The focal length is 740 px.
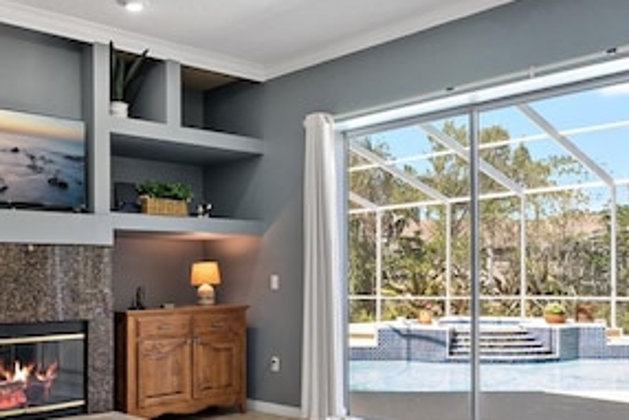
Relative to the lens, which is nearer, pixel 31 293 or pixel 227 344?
pixel 31 293

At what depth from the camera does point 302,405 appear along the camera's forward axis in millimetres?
5756

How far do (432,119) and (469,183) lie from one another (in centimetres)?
58

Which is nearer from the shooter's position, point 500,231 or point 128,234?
point 500,231

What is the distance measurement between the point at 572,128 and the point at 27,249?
11.9ft

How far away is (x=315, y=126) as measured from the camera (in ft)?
19.1

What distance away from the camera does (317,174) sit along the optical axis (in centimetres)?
581

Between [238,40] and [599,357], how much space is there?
339 centimetres

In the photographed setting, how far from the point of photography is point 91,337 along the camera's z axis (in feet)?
16.9

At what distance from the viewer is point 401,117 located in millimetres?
5690

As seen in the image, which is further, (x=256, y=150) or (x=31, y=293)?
(x=256, y=150)

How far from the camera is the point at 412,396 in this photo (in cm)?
553

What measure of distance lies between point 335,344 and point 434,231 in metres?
1.13

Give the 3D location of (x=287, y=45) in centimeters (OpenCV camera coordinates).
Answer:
(-23, -127, 586)

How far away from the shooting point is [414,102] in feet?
17.5

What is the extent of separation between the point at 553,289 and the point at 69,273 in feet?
10.7

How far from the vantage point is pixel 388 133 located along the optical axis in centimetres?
585

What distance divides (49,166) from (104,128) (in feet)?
1.63

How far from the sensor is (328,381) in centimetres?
560

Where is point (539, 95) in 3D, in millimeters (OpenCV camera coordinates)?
(1442, -726, 4961)

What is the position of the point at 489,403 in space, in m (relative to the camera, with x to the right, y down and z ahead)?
(1.19, 1.33, 5.06)
